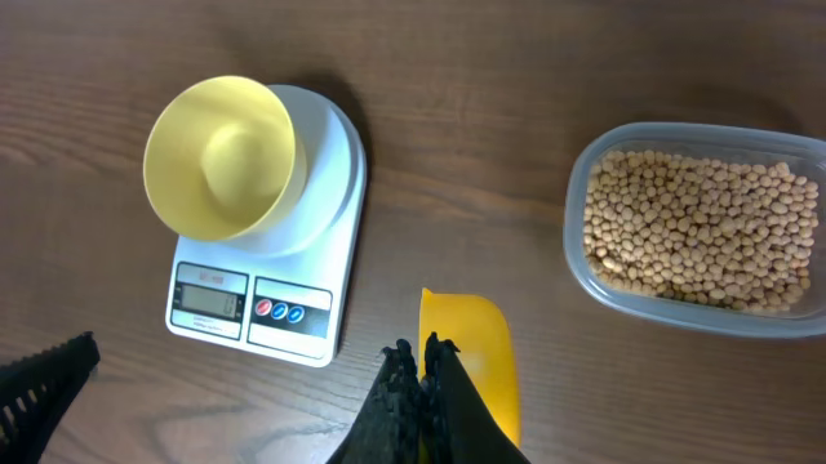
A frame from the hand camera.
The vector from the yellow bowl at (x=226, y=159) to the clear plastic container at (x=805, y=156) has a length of 15.4 inches.
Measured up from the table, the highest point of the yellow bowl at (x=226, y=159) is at 3.4 inches.
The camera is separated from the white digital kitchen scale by 13.2 inches.
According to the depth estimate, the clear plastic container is 9.6 inches from the camera.
